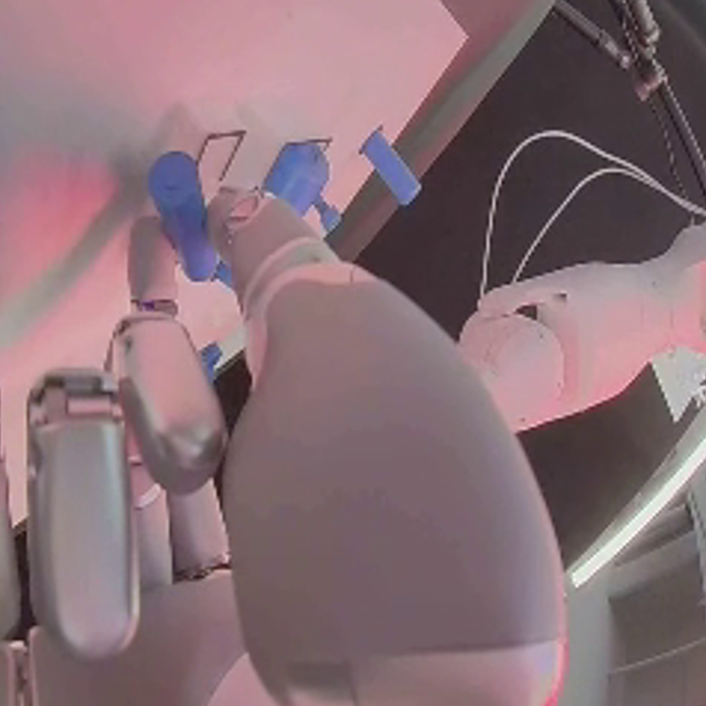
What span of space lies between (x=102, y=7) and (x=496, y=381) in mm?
337

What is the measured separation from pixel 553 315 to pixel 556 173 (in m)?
0.409

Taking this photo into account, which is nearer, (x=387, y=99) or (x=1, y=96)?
(x=1, y=96)

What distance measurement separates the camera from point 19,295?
3.65 inches

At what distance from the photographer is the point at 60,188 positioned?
0.267 ft

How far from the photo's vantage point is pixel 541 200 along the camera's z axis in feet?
2.220

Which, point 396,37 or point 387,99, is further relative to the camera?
point 387,99

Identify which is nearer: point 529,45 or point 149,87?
point 149,87

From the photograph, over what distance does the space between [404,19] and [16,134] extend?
0.182 metres

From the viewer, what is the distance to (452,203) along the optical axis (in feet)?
2.393

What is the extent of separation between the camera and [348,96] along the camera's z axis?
7.45 inches

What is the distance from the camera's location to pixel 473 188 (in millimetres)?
711

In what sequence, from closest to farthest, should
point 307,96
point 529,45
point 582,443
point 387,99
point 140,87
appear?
point 140,87 → point 307,96 → point 387,99 → point 529,45 → point 582,443

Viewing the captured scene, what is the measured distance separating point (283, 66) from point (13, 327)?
0.121 meters

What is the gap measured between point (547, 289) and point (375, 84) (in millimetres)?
246

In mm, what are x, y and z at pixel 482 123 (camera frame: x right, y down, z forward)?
(244, -318, 671)

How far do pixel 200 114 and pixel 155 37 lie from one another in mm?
35

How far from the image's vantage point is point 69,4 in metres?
0.051

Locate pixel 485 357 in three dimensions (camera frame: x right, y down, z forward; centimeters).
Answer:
(11.6, 0.3, 35.0)

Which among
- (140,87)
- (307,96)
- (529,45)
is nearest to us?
(140,87)

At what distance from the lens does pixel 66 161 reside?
0.077 meters

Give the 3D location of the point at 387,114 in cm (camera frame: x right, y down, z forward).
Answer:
(2.9, -13.0, 26.1)

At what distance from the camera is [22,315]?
3.92 inches
